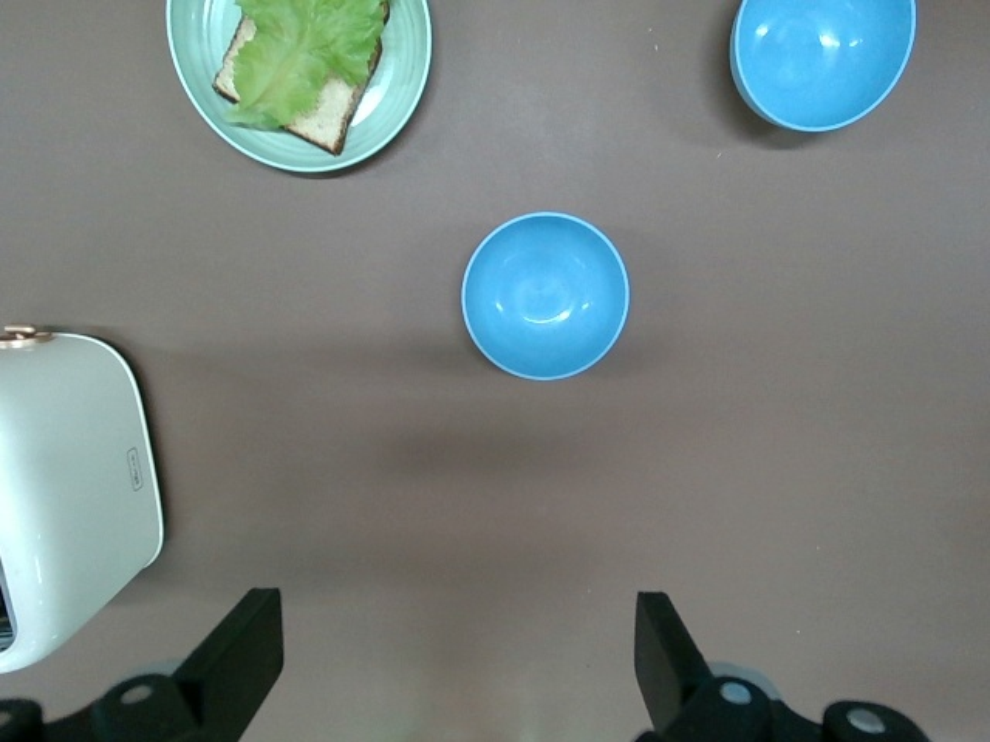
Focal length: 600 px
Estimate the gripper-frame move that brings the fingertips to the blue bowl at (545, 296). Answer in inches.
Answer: 1.9 inches to the right, then 4.0 inches up, then 14.2 inches forward
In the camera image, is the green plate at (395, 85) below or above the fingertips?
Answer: above
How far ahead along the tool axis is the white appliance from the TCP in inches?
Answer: 10.7 inches
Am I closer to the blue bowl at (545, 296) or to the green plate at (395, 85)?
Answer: the blue bowl
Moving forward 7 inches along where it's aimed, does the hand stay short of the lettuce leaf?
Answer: yes
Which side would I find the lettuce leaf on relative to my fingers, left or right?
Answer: left
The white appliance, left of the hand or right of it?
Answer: left
